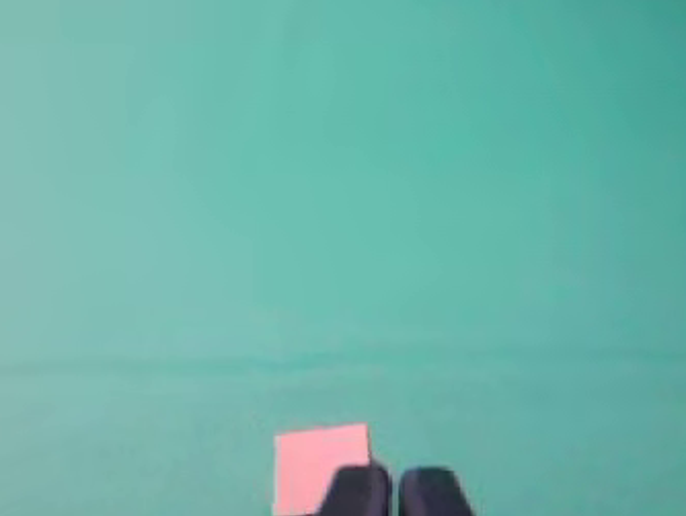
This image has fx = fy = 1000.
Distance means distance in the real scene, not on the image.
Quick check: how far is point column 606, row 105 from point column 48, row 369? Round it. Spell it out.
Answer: twenty-seven centimetres
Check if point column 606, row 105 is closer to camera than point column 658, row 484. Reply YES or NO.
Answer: NO
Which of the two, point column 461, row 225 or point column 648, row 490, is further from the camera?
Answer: point column 461, row 225
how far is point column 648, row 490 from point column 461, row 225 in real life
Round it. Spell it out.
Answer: fourteen centimetres
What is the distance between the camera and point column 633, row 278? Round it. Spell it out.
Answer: forty centimetres
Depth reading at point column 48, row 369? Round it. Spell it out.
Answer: forty-one centimetres
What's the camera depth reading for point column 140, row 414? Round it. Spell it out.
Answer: thirty-nine centimetres
